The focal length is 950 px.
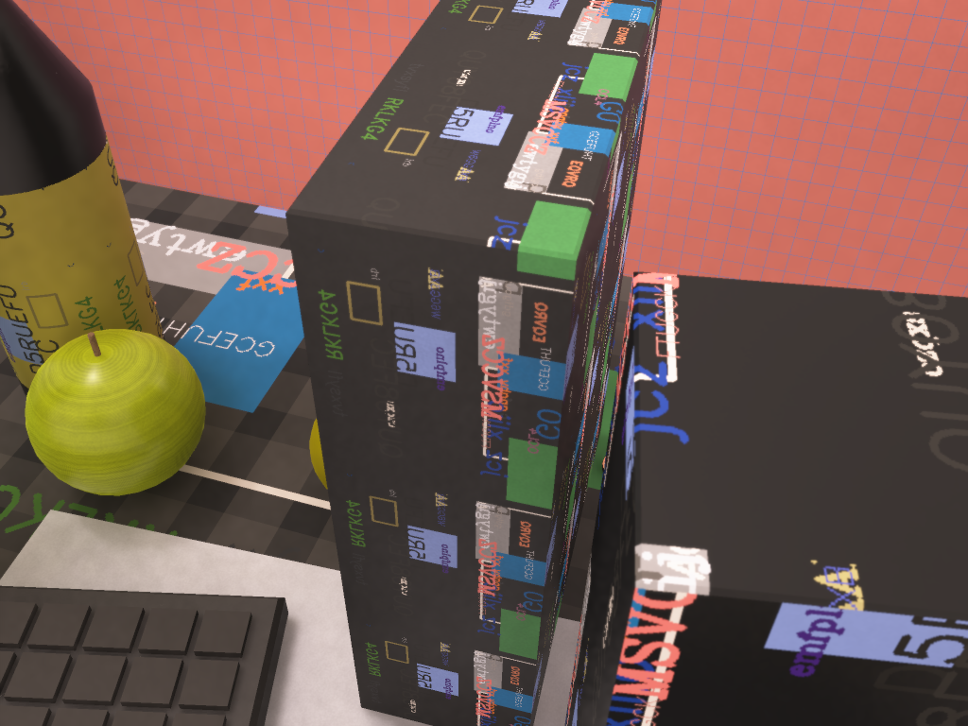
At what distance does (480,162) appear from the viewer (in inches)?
7.92

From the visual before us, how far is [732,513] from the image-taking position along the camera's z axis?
5.48 inches

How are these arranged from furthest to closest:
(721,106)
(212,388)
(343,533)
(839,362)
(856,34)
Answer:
1. (721,106)
2. (856,34)
3. (212,388)
4. (343,533)
5. (839,362)

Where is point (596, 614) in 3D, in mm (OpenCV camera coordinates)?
(24, 54, 202)

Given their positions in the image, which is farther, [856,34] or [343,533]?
[856,34]

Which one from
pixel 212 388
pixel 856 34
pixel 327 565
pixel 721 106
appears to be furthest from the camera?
pixel 721 106

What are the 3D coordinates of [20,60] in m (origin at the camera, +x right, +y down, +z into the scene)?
(-0.161, -0.105, 0.330)

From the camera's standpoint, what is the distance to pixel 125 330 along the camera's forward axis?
38.0cm

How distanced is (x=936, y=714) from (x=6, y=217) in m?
0.34

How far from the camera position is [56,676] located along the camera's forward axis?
0.31m

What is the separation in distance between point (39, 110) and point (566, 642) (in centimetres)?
26.7

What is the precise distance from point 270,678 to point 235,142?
20.78 inches

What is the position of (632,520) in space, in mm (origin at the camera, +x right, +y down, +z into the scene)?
(22, 24, 142)

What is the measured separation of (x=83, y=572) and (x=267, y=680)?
95mm

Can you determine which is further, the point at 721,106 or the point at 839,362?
the point at 721,106

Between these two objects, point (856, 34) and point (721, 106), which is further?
point (721, 106)

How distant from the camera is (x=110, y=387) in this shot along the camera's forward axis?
354 millimetres

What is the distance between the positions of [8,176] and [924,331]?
1.004 feet

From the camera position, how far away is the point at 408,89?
22.5 centimetres

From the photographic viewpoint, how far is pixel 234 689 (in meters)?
0.32

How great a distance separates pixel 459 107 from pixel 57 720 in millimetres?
232

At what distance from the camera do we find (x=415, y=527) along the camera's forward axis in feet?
0.81

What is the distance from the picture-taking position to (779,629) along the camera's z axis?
134 mm
